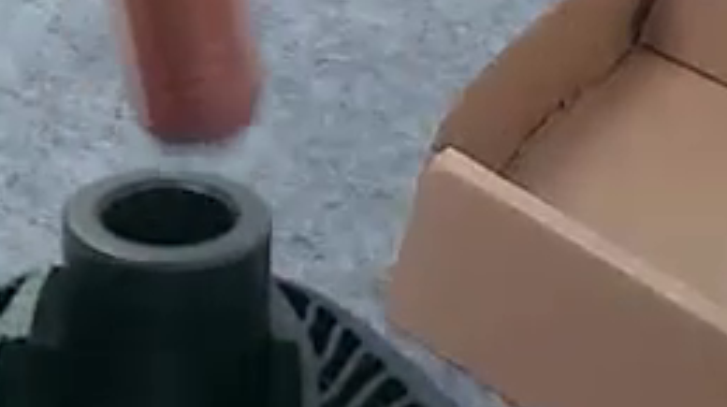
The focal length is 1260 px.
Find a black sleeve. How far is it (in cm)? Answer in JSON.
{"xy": [164, 349], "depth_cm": 11.9}
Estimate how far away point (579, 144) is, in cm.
43.0
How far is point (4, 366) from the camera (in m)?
0.116
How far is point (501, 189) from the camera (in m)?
0.318
